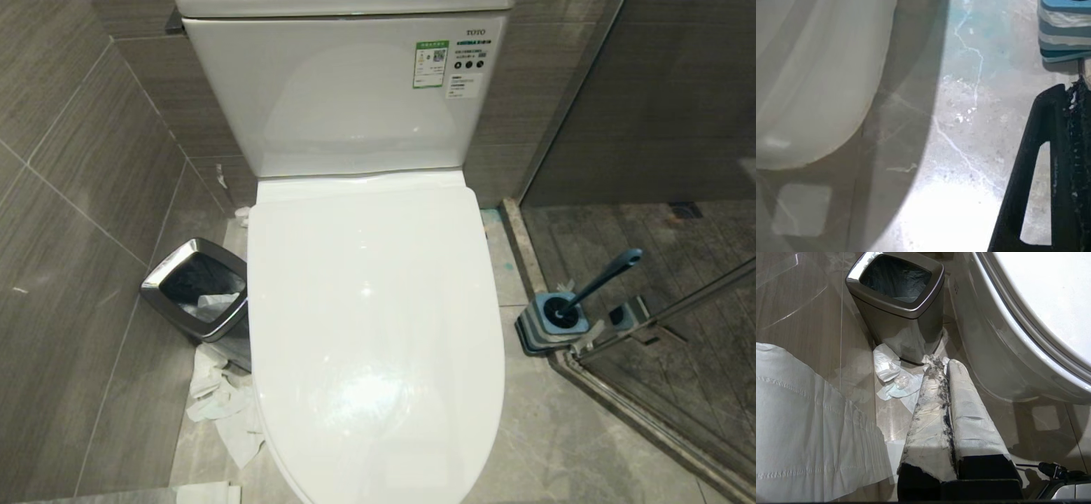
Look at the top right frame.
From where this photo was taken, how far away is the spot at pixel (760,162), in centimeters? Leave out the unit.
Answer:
67.6
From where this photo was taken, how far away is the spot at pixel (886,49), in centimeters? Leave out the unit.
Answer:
81.5
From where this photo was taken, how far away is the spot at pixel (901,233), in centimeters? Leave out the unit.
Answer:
70.5
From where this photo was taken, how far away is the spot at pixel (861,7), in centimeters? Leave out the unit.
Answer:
69.5
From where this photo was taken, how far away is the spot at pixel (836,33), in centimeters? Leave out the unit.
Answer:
61.9
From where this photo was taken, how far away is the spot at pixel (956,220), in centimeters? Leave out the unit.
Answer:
69.8
